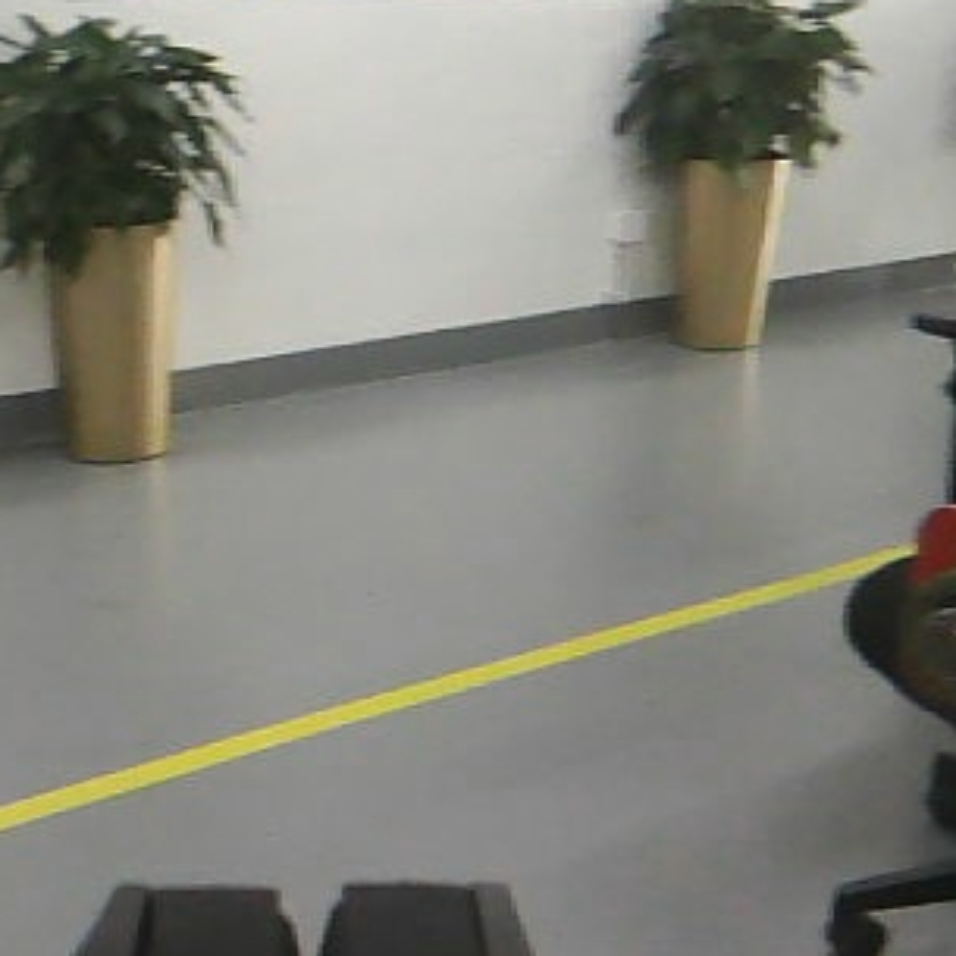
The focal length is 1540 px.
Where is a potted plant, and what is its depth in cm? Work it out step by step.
Location: (89, 130)
Opposite edges: (70, 452), (87, 20)
Apparent span = sqrt((87 - 70)^2 + (452 - 20)^2) = 432 px
Actual span: about 96.4 cm
Distance from the camera = focal length * actual span / apparent span = 1540 * 96.4 / 432 = 343.6 cm
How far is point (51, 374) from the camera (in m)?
3.749
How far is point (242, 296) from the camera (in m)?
3.949
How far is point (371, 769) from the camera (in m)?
2.158
